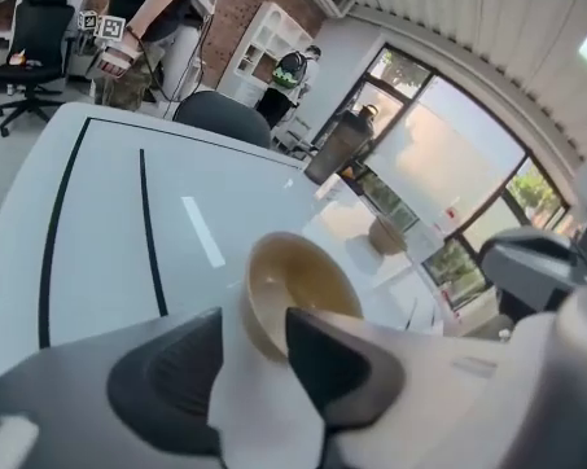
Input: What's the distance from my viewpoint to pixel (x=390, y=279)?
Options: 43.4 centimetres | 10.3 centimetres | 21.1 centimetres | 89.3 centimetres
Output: 43.4 centimetres
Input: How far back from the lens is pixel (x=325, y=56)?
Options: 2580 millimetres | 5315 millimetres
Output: 2580 millimetres
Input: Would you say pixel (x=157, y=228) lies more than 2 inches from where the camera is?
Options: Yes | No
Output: Yes
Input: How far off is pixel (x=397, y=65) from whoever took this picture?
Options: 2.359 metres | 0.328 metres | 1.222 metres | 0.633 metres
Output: 2.359 metres
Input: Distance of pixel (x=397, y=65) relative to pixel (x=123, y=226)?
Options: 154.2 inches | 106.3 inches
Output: 154.2 inches
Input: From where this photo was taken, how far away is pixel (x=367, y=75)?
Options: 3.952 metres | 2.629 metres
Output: 2.629 metres
